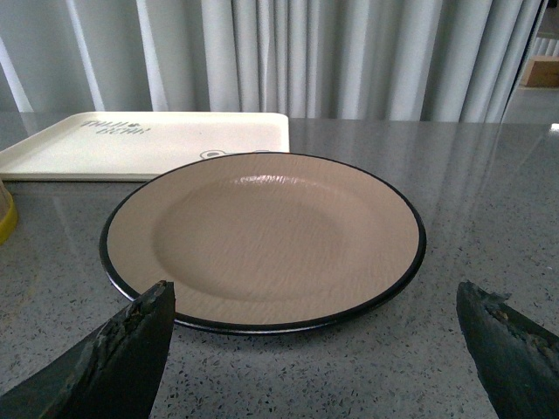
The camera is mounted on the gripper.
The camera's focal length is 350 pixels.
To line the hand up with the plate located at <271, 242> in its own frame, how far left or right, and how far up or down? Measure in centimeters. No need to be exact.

2 centimetres left, 9 centimetres down

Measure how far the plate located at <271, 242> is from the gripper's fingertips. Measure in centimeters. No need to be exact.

18 centimetres

